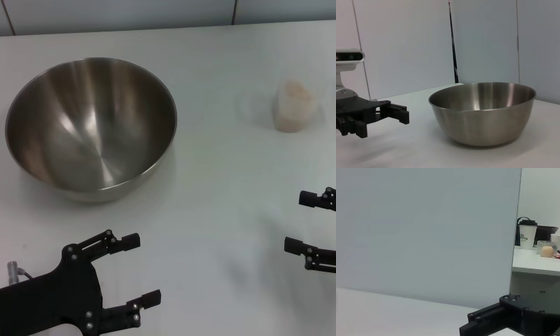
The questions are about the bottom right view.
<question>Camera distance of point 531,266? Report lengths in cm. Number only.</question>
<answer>161</answer>
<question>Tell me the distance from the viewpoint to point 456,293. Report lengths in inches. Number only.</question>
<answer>32</answer>
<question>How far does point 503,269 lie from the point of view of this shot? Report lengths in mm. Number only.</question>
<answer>793</answer>
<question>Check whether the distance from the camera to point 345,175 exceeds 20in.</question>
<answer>yep</answer>
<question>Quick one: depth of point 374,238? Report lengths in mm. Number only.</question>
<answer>827</answer>
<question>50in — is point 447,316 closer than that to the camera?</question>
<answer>yep</answer>
